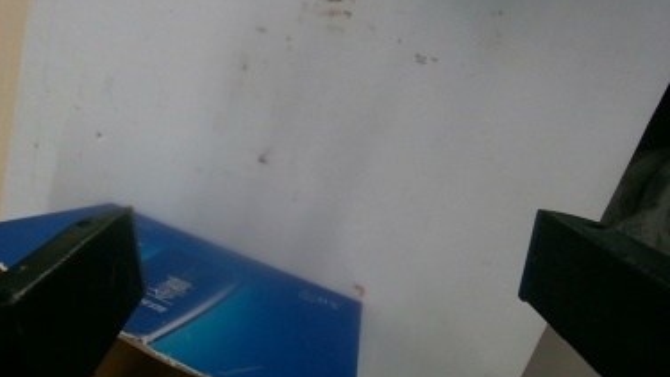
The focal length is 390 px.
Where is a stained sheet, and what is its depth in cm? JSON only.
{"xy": [360, 127], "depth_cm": 30.3}
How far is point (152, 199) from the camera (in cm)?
34.8
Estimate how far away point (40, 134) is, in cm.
36.0
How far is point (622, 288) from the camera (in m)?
0.065
